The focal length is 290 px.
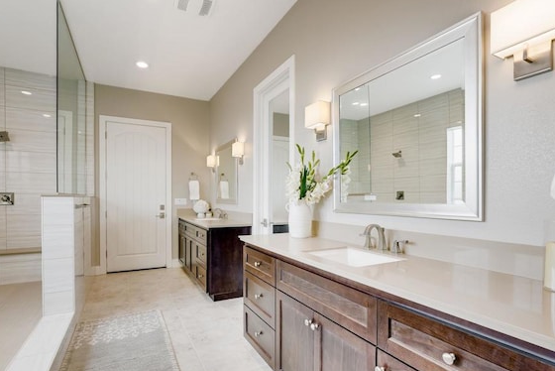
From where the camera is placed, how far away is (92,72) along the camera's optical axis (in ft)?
13.0

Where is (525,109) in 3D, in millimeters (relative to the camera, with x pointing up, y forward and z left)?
(283, 1103, -935)

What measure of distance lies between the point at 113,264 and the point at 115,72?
277 cm

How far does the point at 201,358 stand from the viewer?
204 cm

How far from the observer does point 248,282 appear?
2167mm

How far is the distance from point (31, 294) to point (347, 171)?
384 centimetres

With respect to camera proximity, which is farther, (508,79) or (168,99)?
(168,99)

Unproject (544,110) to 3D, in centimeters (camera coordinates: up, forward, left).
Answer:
(27, 105, -96)

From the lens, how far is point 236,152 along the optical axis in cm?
370

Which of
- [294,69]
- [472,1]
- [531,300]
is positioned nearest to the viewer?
[531,300]

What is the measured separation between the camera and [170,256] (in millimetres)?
4665

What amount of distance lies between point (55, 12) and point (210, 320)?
10.6 feet

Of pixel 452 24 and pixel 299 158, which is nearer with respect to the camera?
pixel 452 24

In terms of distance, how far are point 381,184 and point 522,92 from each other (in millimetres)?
776

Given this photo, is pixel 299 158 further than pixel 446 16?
Yes

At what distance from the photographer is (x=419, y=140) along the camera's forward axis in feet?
5.03

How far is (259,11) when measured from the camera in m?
2.72

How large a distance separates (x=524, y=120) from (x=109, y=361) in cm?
276

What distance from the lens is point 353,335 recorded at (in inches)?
45.5

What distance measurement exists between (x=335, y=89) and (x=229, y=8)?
137cm

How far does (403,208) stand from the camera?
1561 mm

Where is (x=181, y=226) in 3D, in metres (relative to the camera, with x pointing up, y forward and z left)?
(-0.65, 4.45, 1.49)

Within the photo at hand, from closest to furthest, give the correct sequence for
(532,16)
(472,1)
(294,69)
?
1. (532,16)
2. (472,1)
3. (294,69)
